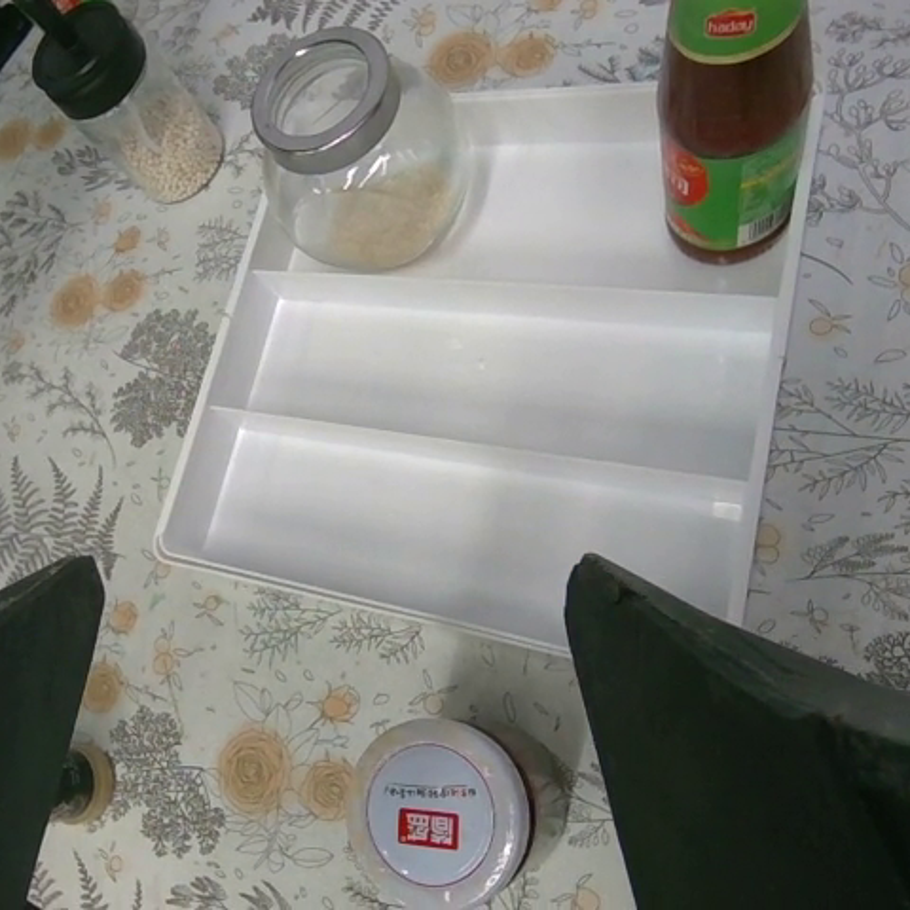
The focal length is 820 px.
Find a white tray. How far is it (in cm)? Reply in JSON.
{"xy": [478, 416], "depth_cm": 40.7}
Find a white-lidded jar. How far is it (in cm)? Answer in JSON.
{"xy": [452, 795], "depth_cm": 26.9}
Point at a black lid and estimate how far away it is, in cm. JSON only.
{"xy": [88, 74], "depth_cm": 44.2}
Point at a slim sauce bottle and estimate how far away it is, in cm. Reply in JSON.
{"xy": [736, 65], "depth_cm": 26.9}
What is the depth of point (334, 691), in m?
0.397
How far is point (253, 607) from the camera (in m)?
0.428
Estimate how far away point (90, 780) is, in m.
0.416
